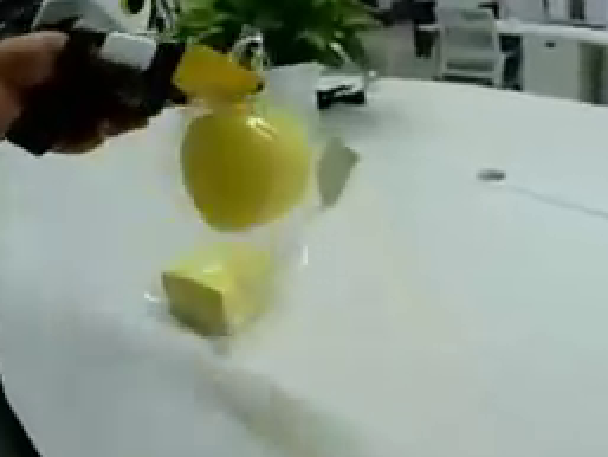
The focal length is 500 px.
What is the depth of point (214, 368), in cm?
36.9
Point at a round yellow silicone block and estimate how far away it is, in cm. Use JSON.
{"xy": [247, 157], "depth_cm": 27.0}
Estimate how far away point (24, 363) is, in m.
0.397
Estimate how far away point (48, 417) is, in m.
0.338
